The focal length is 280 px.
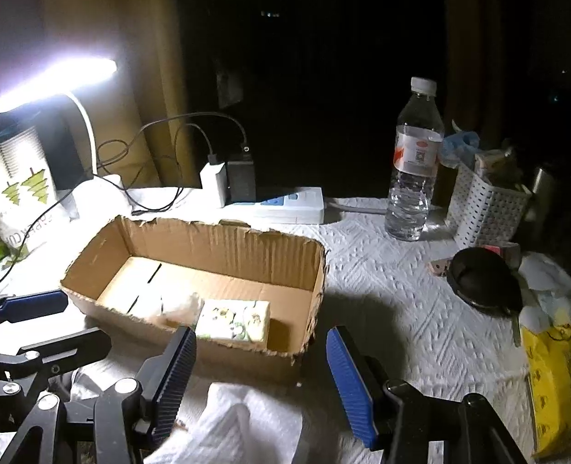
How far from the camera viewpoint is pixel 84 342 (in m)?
0.109

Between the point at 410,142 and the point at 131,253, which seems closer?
the point at 410,142

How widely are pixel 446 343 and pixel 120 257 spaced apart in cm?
40.8

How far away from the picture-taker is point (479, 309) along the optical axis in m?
0.279

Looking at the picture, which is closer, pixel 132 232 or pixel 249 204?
pixel 132 232

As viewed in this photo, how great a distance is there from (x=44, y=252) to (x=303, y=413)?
47.4 cm

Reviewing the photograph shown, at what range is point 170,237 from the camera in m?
0.318

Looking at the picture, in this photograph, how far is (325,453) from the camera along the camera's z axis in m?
0.170

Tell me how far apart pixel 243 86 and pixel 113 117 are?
11.32 inches

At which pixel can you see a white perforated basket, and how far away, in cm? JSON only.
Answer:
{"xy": [485, 204], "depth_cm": 31.7}

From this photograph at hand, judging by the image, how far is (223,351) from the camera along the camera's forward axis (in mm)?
194

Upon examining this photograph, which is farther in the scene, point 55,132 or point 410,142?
point 55,132

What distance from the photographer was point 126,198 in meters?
0.434

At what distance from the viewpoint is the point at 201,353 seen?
21.4cm

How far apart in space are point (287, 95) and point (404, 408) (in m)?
0.620

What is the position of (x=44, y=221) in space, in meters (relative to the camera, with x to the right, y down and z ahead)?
(-0.409, -0.028, 0.353)

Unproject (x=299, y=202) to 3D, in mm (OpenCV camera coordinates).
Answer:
(21, -44, 425)

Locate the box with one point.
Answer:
[313,278]

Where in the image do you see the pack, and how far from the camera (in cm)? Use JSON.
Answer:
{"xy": [233, 320], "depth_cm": 24.3}

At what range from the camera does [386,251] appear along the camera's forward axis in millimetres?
371

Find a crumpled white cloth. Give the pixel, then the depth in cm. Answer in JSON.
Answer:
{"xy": [228, 452], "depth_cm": 12.3}
